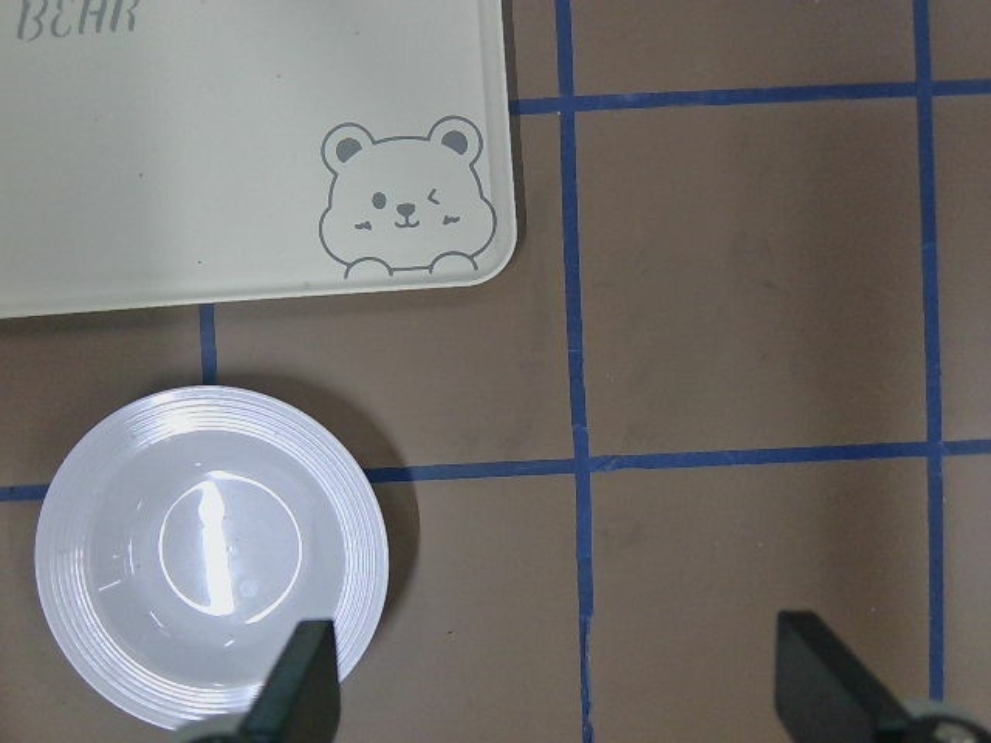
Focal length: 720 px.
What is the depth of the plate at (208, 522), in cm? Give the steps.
Physical span ≈ 22.2 cm
Edge pixels: (43, 604), (373, 494)
Span in pixels = √((373 - 43)² + (604 - 494)²) = 348 px
Depth = focal length × physical span / span in pixels = 720 × 22.2 / 348 = 45.9 cm
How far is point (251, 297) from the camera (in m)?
0.47
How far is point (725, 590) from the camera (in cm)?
48.4
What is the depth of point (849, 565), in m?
0.48
